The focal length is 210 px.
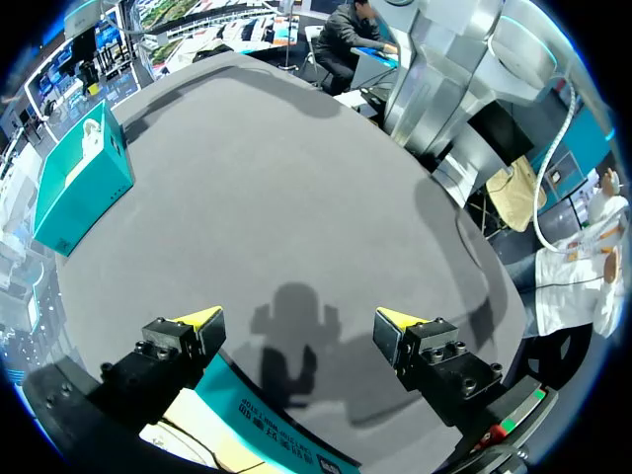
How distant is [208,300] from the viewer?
0.977 ft

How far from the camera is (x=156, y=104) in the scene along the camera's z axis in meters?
0.468

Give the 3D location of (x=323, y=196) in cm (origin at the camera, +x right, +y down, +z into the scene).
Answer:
(2.6, -7.7, 39.6)

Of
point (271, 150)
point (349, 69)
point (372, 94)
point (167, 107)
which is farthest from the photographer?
point (349, 69)

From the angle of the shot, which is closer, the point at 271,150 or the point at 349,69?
the point at 271,150

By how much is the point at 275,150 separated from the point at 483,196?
1.894m

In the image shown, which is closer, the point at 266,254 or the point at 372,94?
the point at 266,254

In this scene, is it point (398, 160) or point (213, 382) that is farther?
point (398, 160)

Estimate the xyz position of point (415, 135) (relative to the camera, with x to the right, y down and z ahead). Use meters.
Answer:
(0.427, -0.408, 0.699)

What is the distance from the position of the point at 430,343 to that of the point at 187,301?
1.125ft

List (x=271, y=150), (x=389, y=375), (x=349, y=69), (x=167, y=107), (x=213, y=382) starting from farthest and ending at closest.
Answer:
(x=349, y=69)
(x=167, y=107)
(x=271, y=150)
(x=389, y=375)
(x=213, y=382)

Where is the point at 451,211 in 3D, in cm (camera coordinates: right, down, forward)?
(35.5, -6.2, 43.4)

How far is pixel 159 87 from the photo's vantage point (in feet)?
1.686

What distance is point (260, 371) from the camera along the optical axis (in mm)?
268

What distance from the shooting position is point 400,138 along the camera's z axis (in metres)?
0.752

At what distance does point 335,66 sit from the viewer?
119.0 cm

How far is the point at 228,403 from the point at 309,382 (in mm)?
137

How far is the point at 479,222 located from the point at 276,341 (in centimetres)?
186.7

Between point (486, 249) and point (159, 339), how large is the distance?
25.28 inches

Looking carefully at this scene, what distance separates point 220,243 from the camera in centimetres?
33.6

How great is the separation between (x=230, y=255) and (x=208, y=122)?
14.56 inches

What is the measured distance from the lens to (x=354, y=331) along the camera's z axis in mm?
311

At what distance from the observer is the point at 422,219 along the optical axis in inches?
16.11
